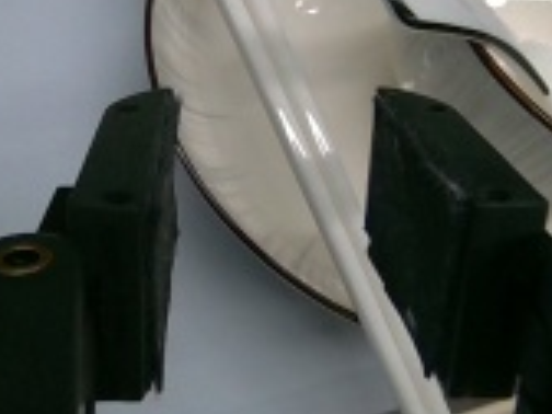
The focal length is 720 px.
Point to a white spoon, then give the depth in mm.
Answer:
(448, 14), 144 mm

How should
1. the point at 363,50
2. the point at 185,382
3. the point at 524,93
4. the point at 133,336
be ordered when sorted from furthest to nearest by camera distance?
the point at 363,50
the point at 185,382
the point at 524,93
the point at 133,336

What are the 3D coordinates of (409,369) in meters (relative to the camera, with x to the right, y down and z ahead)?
(0.031, 0.038, 0.173)

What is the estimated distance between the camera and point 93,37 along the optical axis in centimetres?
22.4

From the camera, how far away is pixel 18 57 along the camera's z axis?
214 millimetres

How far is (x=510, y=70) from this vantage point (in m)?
0.165

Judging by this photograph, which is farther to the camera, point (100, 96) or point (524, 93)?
point (100, 96)

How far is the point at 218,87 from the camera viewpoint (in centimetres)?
21.7

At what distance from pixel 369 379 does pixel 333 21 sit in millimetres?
118

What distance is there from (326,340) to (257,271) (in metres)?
0.027

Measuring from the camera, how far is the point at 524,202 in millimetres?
81

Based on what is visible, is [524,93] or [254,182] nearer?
[524,93]

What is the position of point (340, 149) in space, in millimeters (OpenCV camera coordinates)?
(19, -18, 223)

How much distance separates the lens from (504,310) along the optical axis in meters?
0.084

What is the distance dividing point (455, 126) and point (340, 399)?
0.389 ft

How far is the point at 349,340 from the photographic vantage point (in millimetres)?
206

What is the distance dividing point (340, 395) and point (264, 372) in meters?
0.022

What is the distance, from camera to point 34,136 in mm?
205
